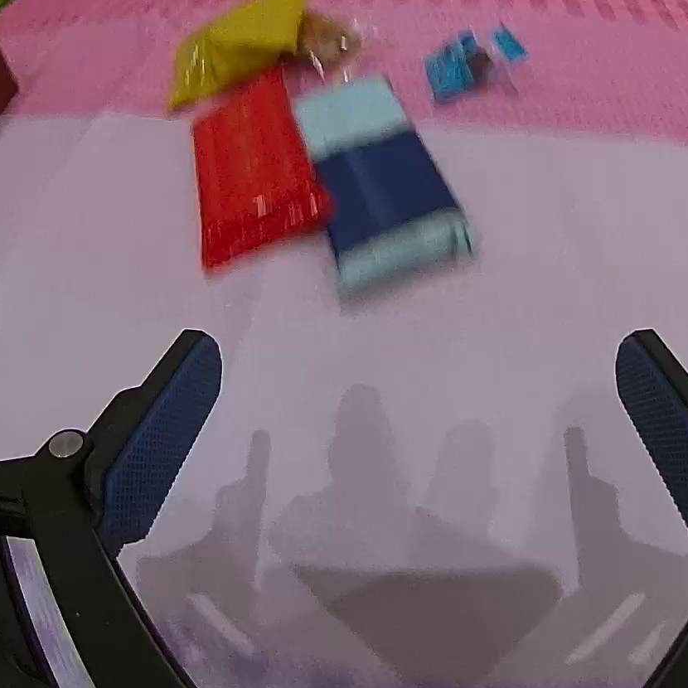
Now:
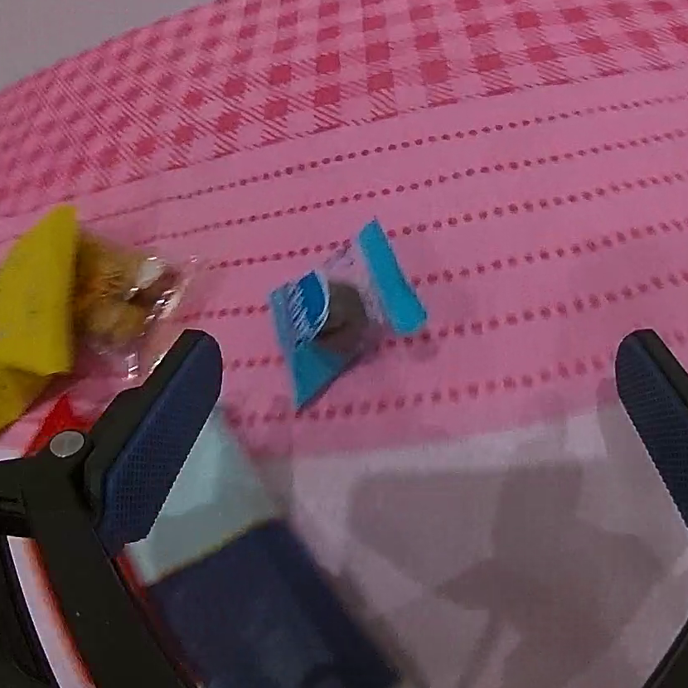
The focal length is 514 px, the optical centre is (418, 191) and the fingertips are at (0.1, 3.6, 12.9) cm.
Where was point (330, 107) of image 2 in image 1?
out of view
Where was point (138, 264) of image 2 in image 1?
[347, 24]
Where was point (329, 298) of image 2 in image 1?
[476, 44]
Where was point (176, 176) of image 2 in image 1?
[363, 8]
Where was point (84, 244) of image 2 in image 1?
[307, 9]
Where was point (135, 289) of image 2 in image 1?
[343, 36]
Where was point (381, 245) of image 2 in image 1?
[507, 36]
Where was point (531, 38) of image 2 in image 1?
out of view
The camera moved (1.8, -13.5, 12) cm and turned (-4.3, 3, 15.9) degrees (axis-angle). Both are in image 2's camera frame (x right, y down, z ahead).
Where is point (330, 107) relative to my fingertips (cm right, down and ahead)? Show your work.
In image 1: out of view, so can't triangulate
Estimated depth ≈ 23.3 cm
Right of the camera = (x - centre x) * depth / focal length = (330 - 418) * 23.3 / 514 = -4.0 cm
Down from the camera = (y - centre y) * depth / focal length = (107 - 191) * 23.3 / 514 = -3.8 cm
From the fingertips = (right, down, depth) - fingertips = (-4.0, -3.8, 23.3) - (0.1, 3.6, 12.9) = (-4.1, -7.4, 10.4) cm
Would closing now pinch that exact spot? no
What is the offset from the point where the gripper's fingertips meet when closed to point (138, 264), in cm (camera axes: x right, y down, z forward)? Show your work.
In image 1: (347, 24)
Lens distortion: too large to triangulate
Estimated depth ≈ 17.5 cm
Right of the camera ≈ -10.8 cm
Down from the camera ≈ 2.8 cm
From the fingertips = (right, down, depth) - fingertips = (-10.8, 2.8, 17.5) - (0.1, 3.6, 12.9) = (-10.9, -0.8, 4.6) cm
Would closing now pinch that exact spot? no
